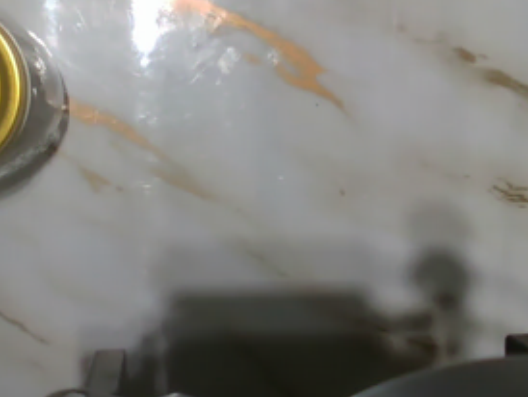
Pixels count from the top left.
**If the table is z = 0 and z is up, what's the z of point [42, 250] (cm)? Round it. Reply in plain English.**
It's 0 centimeters up.

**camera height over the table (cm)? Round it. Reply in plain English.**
It's 43 centimeters up.

